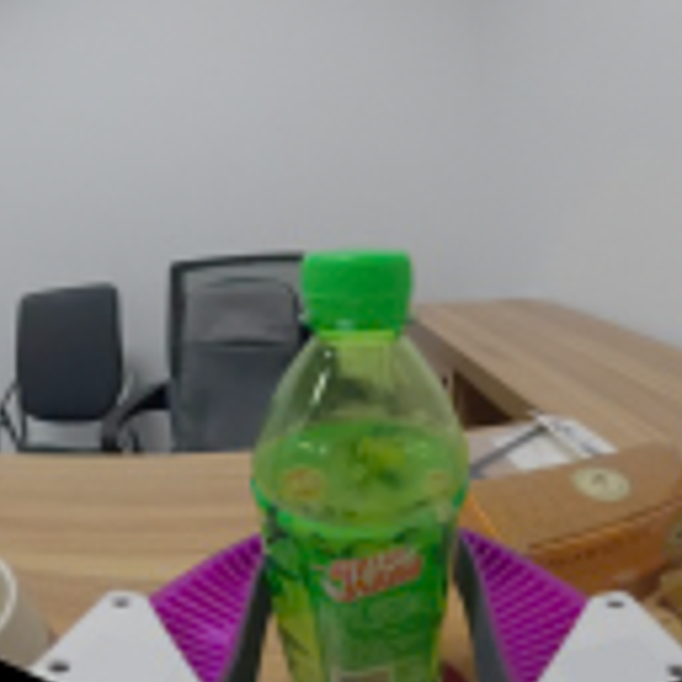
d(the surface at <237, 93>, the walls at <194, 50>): 23 cm
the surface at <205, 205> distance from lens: 141 cm
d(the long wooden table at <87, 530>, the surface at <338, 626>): 29 cm
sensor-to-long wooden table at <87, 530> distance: 31 cm
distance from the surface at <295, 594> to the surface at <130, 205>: 151 cm
